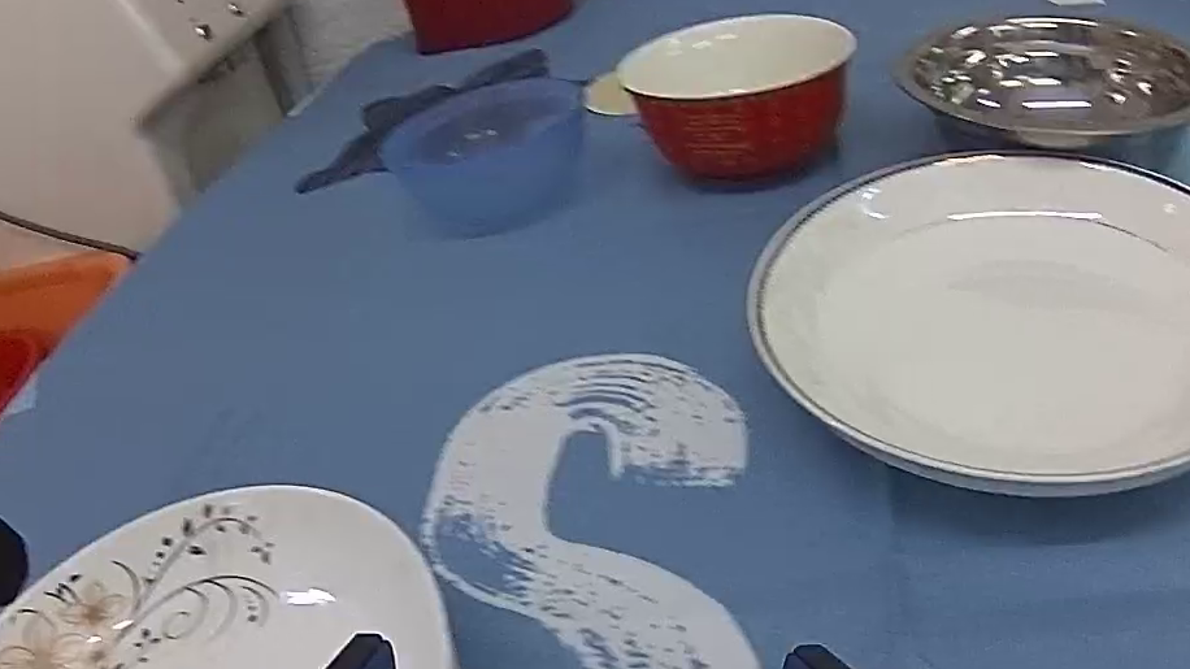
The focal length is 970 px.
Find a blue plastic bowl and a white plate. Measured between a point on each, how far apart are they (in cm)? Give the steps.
Blue plastic bowl: pixel (486, 161), depth ≈ 41.4 cm
White plate: pixel (991, 320), depth ≈ 30.6 cm
Gap in the image plane ≈ 19.9 cm
Depth gap = 41.4 - 30.6 = 10.8 cm
Total distance = √(gap in the image plane² + depth gap²) = √(19.9² + 10.8²) = 22.6 cm
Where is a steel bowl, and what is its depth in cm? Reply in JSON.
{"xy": [1071, 85], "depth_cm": 38.9}
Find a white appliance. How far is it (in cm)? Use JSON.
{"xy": [47, 50], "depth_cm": 65.2}
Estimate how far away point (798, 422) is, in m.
0.298
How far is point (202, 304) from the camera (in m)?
0.477
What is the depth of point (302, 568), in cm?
25.4
